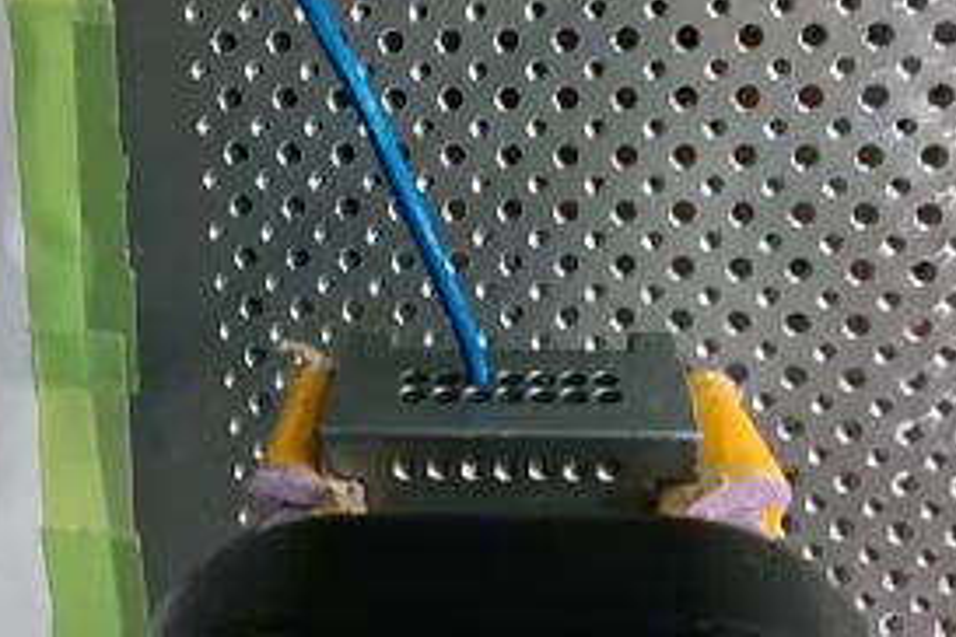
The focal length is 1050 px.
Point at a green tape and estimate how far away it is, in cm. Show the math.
Pixel: (82, 334)
Edge pixels: (24, 219), (122, 214)
Apparent span = sqrt((122 - 24)**2 + (219 - 214)**2) = 98 px
Physical span ~ 3.9 cm
Depth = focal length * physical span / apparent span = 1050 * 3.9 / 98 = 41.8 cm
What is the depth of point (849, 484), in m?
0.387
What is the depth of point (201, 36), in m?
0.371
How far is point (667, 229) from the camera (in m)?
0.366
